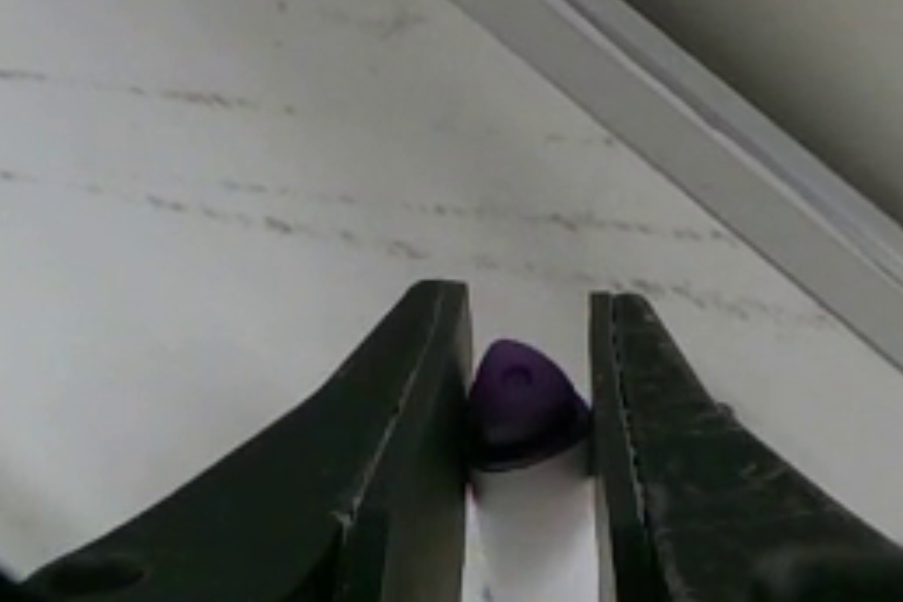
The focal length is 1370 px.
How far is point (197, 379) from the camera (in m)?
0.33
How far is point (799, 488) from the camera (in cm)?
9.0
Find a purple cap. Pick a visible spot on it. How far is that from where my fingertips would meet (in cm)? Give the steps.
Where the fingertips would meet: pixel (529, 316), depth: about 14.9 cm
Purple cap: pixel (523, 411), depth: about 13.9 cm
Ahead = object depth - fingertip depth = 13.9 - 14.9 = -1.0 cm
Right of the fingertips: about 0.0 cm
Down from the fingertips: about 0.8 cm
Distance = sqrt(ahead^2 + right^2 + down^2) = sqrt((-1.0)^2 + 0.0^2 + 0.8^2) = 1.3 cm
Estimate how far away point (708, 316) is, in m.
0.38
